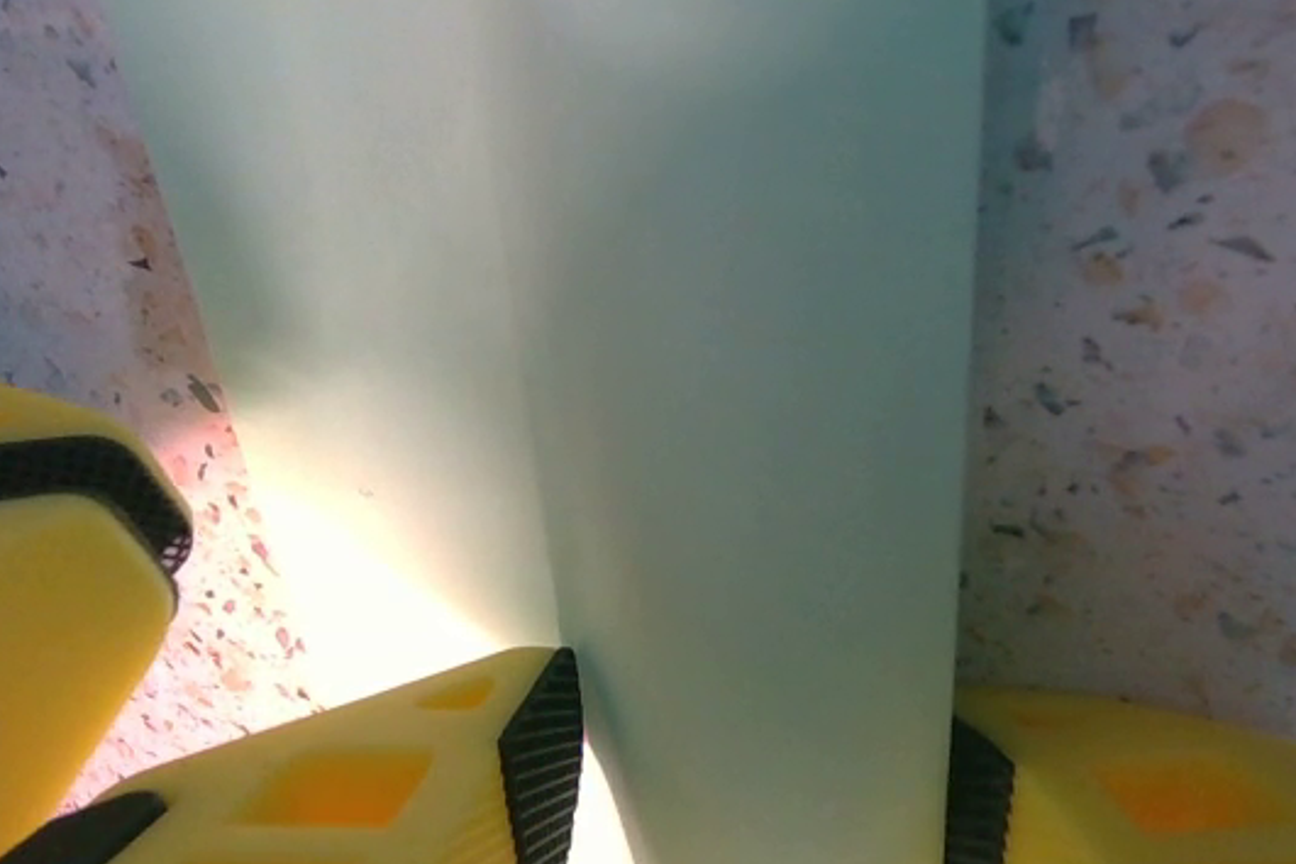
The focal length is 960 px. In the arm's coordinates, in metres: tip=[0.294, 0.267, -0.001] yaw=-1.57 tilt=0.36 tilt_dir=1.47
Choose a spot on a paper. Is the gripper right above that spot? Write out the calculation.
Paper: pixel (547, 184)
Going straight down, the gripper lands at: (757, 694)
Gap right in the image ≈ -0.017 m
Gap up in the image ≈ 0.049 m
Image right, in the arm's axes = (cos(yaw), sin(yaw)) = (cos(-1.57), sin(-1.57)) = (0.001, -1.000)
Image up, in the arm's axes = (-sin(yaw), cos(yaw)) = (1.000, 0.001)
Move = gap right · image right + gap up · image up = -0.017 · (0.001, -1.000) + 0.049 · (1.000, 0.001) = (0.049, 0.017) m
Target = tip + move = (0.294, 0.267) + (0.049, 0.017) = (0.343, 0.284) m
Length of the move = √(0.049² + 0.017²) = 0.052 m
Lined up (within 0.02 m)? 0.052 ≥ 0.02, so no
